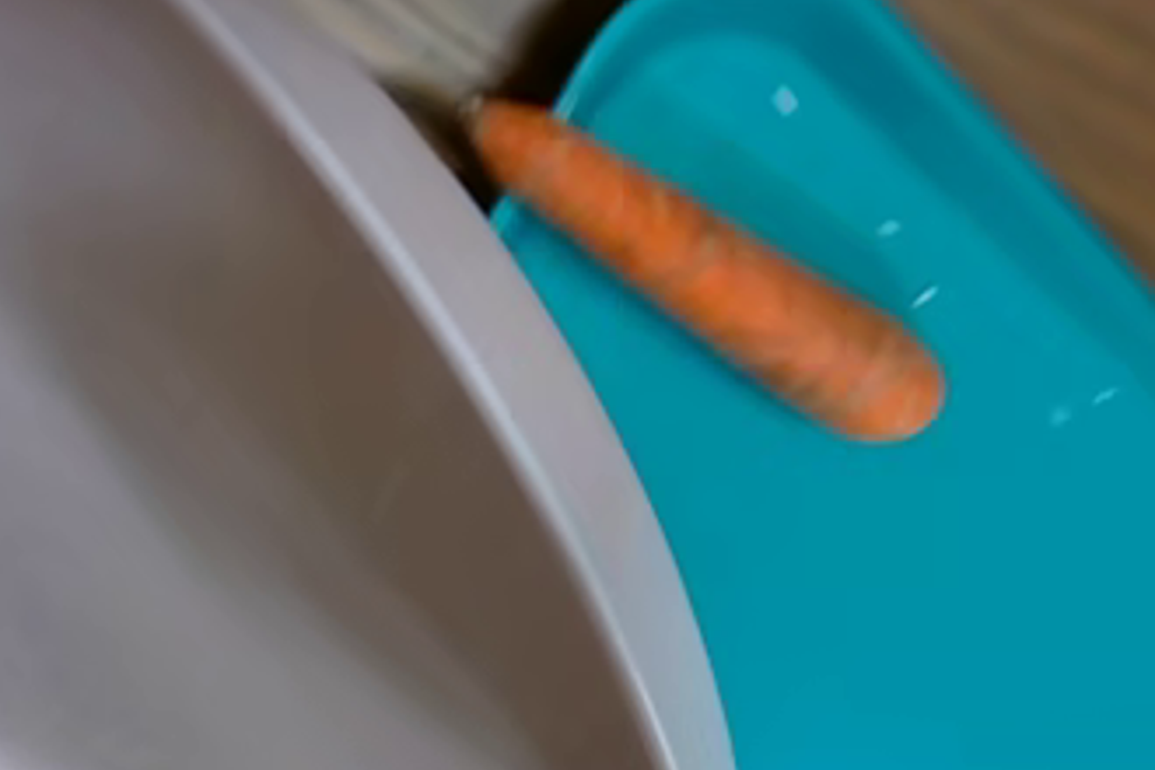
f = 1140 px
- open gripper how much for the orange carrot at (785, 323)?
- 2.1 centimeters
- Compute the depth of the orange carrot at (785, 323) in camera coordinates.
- 22.9 centimeters
